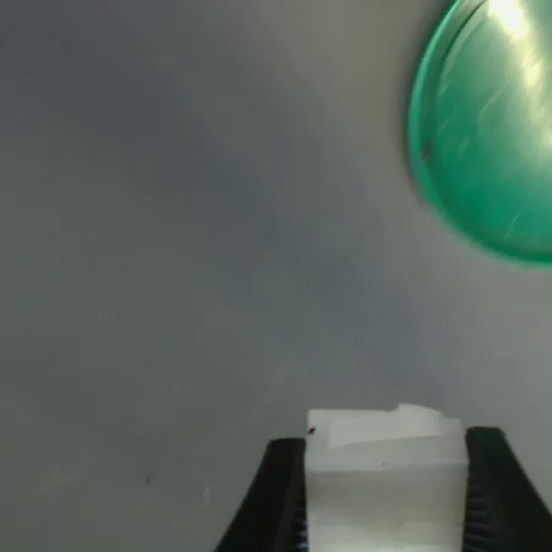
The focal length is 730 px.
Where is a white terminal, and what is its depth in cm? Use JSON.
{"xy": [385, 471], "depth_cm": 11.0}
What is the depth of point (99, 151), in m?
0.20
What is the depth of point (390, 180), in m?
0.21
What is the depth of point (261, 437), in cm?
24.5
